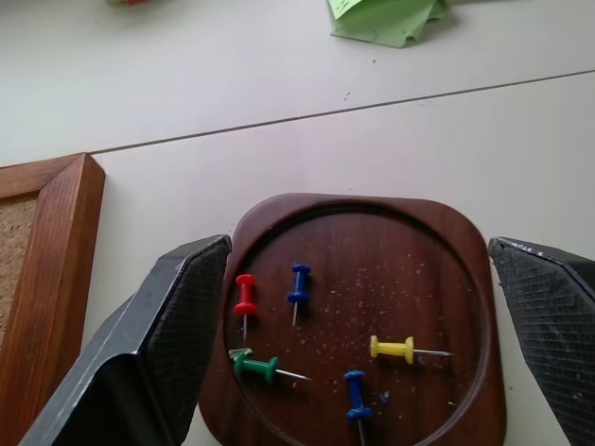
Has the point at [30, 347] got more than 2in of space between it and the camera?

Yep.

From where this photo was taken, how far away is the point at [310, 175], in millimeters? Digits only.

185

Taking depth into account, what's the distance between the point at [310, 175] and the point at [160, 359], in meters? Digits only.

0.14

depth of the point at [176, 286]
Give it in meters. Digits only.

0.07

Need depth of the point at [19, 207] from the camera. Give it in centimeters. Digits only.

17

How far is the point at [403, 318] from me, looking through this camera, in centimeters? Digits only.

14

